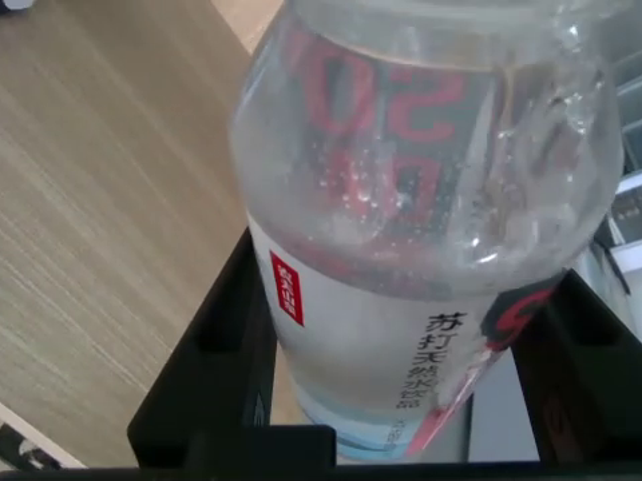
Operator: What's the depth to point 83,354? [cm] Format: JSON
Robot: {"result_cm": 35.5}
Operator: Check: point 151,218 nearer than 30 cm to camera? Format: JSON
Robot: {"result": false}
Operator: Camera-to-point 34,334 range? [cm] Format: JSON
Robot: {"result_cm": 33.2}
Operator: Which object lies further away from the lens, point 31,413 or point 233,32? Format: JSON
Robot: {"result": "point 233,32"}
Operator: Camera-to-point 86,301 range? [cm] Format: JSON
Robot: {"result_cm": 36.9}
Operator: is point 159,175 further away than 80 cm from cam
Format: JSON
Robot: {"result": false}
